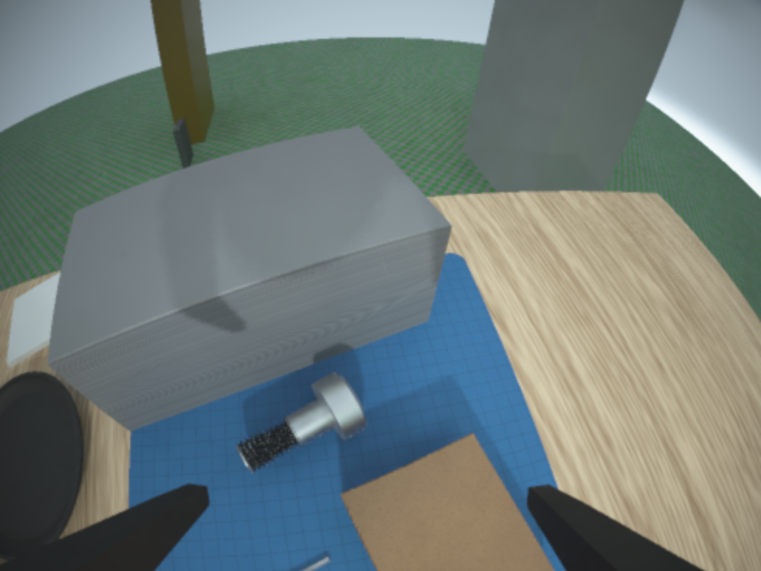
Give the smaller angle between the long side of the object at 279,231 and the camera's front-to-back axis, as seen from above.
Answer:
61 deg.
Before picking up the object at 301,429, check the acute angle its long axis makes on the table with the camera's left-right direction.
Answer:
34 deg.
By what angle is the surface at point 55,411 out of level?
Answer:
1 deg.
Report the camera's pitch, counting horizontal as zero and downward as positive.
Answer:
49 deg.
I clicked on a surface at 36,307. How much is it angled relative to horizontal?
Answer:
0 deg.
